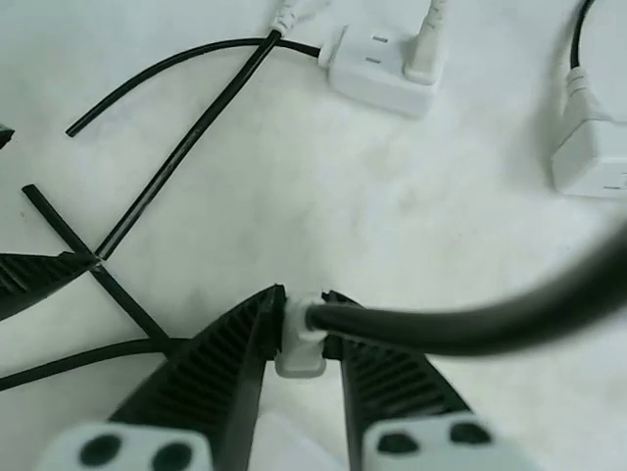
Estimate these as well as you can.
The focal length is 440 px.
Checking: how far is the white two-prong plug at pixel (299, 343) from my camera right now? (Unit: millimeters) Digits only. 117
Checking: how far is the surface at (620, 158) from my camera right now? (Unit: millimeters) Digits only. 169
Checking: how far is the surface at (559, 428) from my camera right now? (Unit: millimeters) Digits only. 169
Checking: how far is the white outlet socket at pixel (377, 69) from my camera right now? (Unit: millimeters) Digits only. 188
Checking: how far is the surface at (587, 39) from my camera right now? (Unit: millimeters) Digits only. 219
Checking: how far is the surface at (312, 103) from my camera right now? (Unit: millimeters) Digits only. 208
